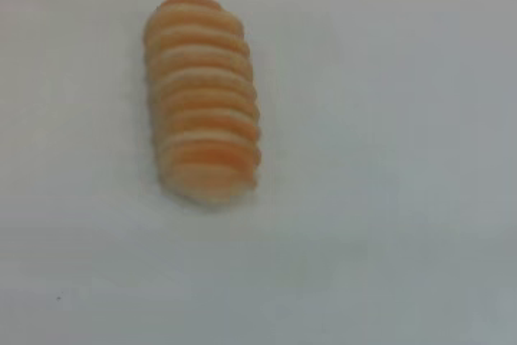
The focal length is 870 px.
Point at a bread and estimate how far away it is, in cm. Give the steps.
Location: (203, 99)
Endpoints: (148, 105), (256, 93)
Size in pixels = sqrt((256 - 148)**2 + (105 - 93)**2) = 109 px
Actual size ~ 6.4 cm
Distance = focal length * actual size / size in pixels = 870 * 6.4 / 109 = 51.1 cm
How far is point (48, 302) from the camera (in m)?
0.465
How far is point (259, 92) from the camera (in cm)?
55.6
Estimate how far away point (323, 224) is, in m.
0.507
